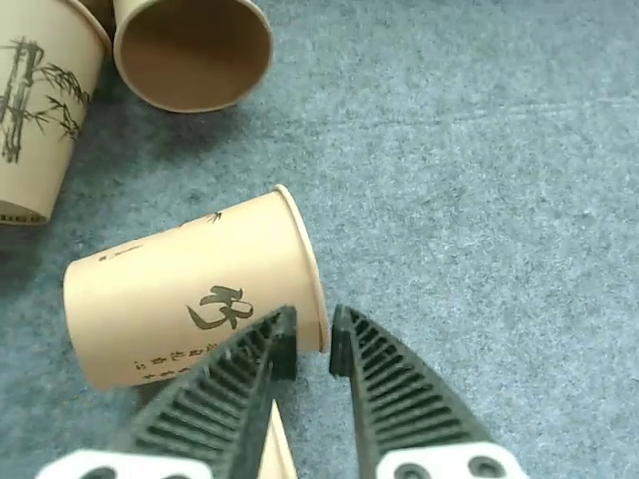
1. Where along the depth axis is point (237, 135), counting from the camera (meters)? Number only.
0.26
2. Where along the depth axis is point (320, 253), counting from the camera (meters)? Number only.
0.24
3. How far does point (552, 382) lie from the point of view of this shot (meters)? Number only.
0.25
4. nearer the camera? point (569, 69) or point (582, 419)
point (582, 419)
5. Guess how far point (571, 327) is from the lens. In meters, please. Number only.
0.26
